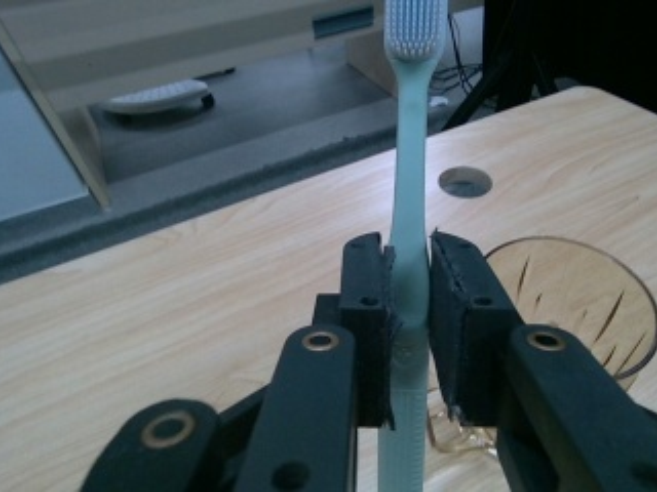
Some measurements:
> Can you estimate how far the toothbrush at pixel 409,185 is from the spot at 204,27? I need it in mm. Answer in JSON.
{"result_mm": 1372}
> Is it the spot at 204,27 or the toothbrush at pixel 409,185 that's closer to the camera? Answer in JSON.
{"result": "toothbrush at pixel 409,185"}
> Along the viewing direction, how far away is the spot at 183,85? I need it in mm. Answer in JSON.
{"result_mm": 1816}
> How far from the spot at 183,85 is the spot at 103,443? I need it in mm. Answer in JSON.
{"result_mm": 1782}
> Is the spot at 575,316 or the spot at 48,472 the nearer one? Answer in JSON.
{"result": "spot at 575,316"}
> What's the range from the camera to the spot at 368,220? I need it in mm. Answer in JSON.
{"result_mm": 387}
